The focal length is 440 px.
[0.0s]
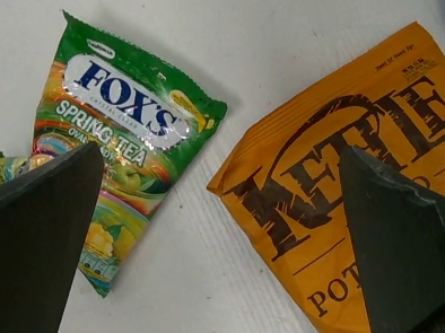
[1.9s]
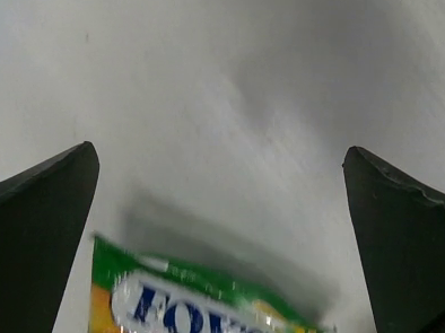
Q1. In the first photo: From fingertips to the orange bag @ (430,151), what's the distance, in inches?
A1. 6.0 inches

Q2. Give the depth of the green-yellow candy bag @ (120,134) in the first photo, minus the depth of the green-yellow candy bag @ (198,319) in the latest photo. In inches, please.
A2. 2.7 inches

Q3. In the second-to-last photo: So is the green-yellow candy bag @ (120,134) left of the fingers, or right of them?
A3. left

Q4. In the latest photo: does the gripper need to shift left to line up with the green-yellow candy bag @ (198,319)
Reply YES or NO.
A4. YES

